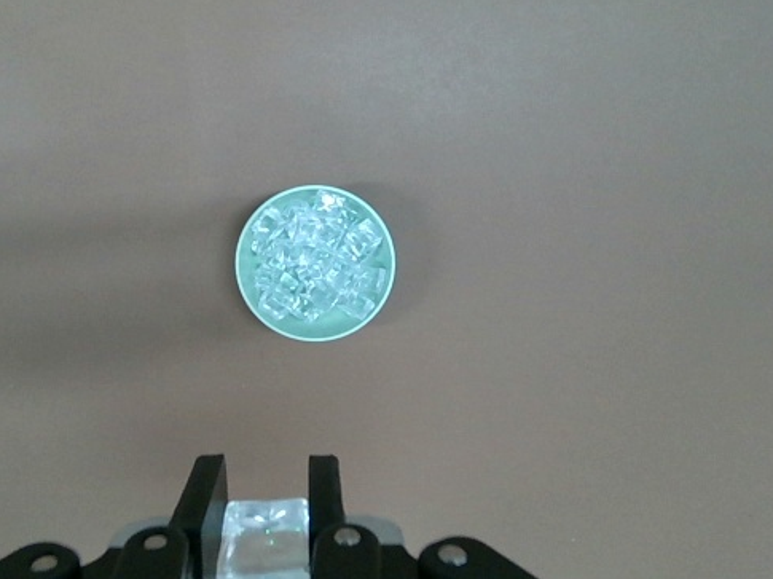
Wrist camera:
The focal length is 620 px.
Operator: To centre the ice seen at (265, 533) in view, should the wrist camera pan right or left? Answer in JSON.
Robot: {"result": "left"}
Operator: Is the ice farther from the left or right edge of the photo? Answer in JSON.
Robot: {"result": "right"}
